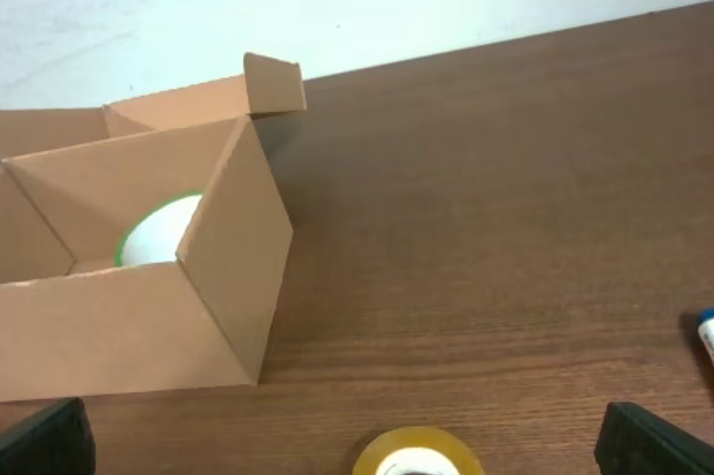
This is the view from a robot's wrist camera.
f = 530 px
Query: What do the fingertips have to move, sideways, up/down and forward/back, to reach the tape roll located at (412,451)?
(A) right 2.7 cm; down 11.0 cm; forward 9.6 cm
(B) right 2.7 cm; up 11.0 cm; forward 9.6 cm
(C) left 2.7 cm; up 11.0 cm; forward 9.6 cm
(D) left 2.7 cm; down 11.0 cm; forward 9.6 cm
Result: (A)
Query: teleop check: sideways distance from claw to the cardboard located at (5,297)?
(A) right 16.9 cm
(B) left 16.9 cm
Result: (B)
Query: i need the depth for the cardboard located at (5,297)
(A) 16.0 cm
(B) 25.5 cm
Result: (B)
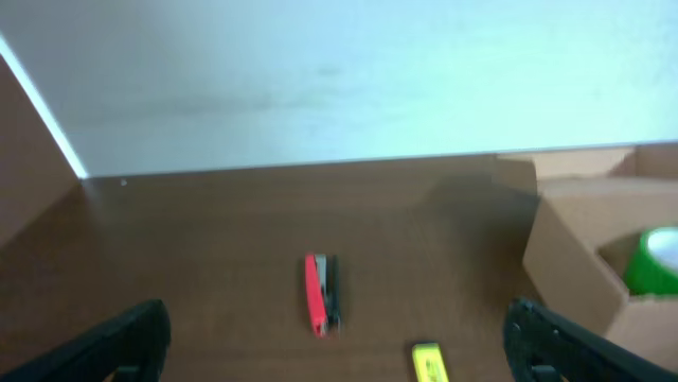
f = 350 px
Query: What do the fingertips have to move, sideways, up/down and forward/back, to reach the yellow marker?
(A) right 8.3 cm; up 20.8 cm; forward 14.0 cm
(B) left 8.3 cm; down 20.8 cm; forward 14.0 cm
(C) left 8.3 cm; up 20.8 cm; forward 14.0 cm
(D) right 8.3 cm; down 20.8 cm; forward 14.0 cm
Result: (D)
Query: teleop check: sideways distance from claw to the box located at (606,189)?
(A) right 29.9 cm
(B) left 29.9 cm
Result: (A)
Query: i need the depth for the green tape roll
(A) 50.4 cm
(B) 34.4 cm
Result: (B)
